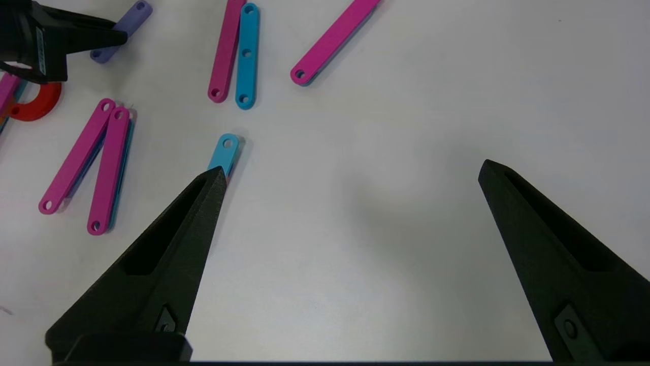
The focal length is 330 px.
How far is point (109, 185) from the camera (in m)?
0.316
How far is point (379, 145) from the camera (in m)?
0.300
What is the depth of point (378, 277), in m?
0.273
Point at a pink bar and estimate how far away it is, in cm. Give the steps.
Pixel: (89, 139)
Edges: (44, 213), (112, 101)
Span in the image = √((112 − 44)² + (213 − 101)²) = 131 px
Actual span ≈ 12.8 cm
Depth = focal length × actual span / span in the image = 330 × 12.8 / 131 = 32.2 cm
